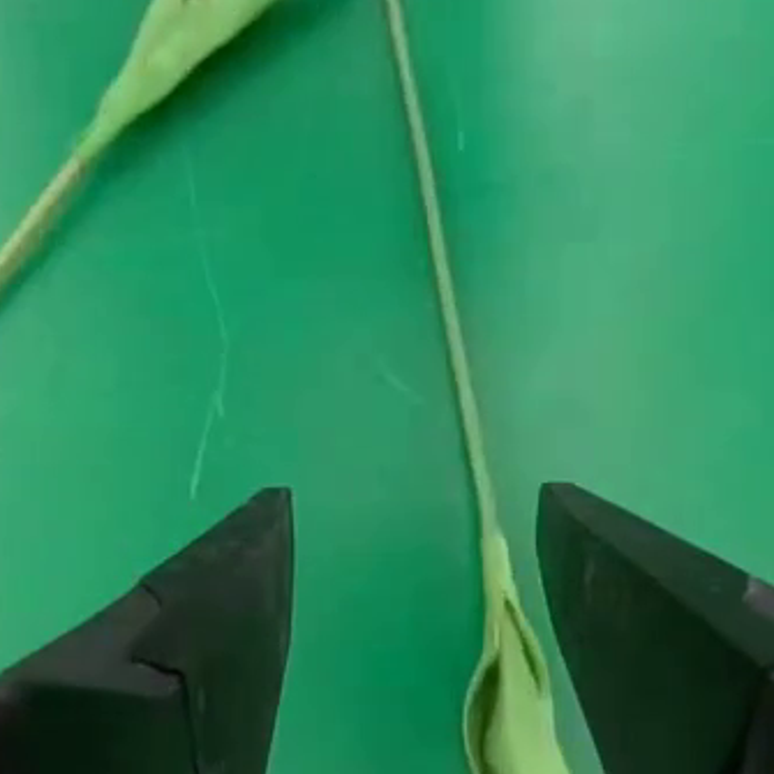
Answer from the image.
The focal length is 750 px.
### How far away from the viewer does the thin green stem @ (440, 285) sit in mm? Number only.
221

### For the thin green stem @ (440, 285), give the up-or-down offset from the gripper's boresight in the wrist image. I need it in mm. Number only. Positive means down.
-9

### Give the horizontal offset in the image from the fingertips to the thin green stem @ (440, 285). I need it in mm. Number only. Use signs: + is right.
+21

